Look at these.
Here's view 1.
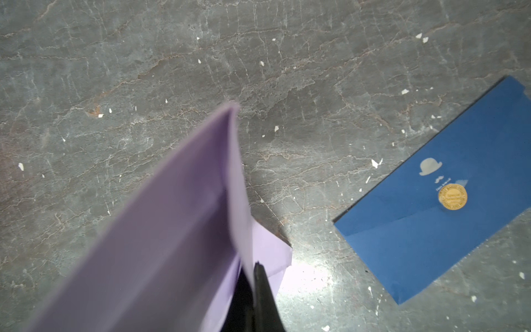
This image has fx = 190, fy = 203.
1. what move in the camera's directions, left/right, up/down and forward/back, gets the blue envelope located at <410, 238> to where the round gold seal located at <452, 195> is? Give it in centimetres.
Right by 4.0 cm, up by 4.3 cm and back by 0.5 cm
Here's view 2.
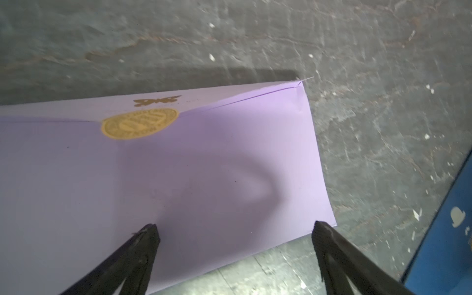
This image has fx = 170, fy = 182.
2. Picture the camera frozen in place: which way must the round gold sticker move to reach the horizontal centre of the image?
Right
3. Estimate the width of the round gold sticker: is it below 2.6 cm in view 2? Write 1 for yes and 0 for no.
1
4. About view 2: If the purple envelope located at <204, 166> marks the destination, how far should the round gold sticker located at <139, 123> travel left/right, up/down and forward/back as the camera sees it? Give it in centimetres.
Right by 3.8 cm, down by 2.5 cm and forward by 0.6 cm
